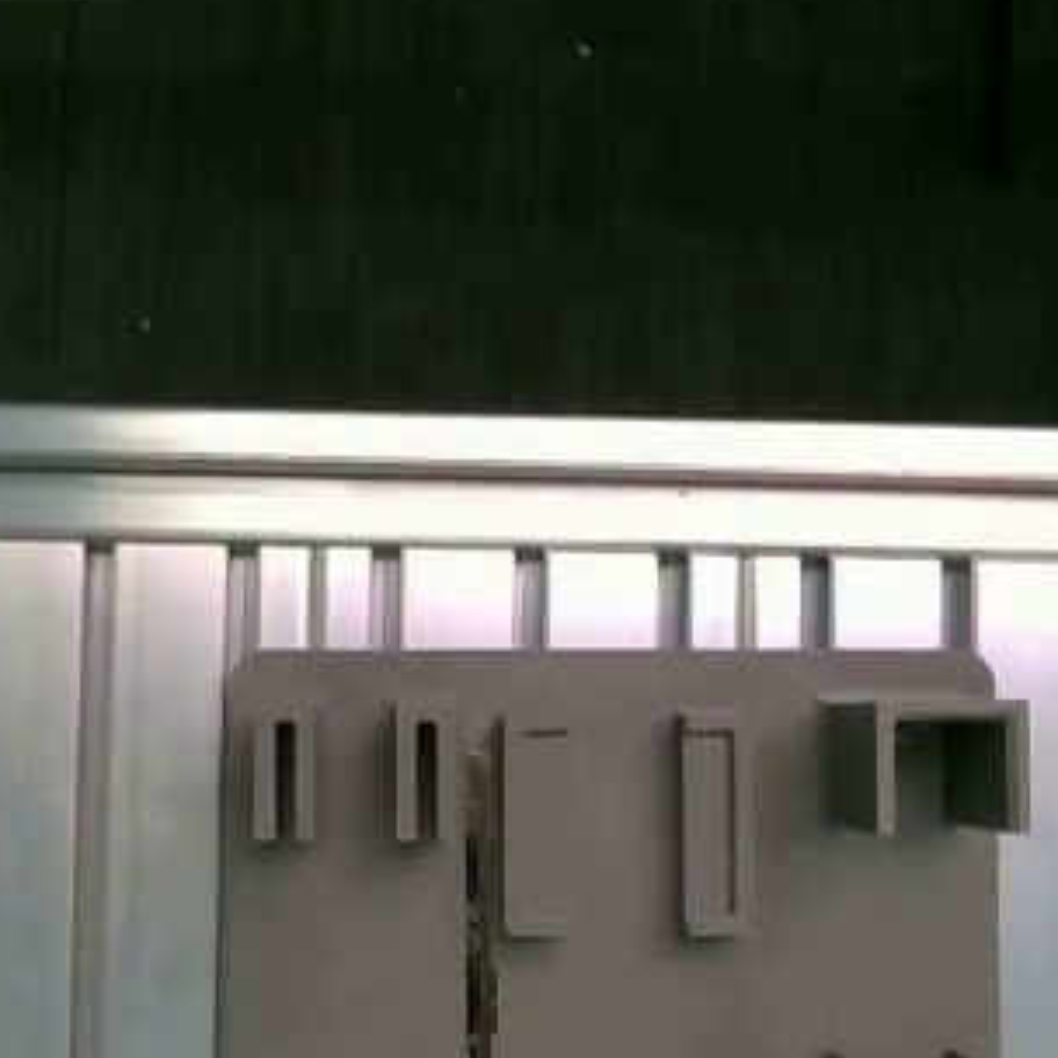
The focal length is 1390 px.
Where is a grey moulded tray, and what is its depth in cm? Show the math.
Pixel: (743, 861)
Edge pixels: (224, 1016), (997, 1016)
Size in the image = 997 - 224 = 773 px
Real size: about 20.6 cm
Depth = focal length * real size / size in the image = 1390 * 20.6 / 773 = 37.0 cm
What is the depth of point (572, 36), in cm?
119.5
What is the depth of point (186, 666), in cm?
37.7
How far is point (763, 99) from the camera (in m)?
1.196
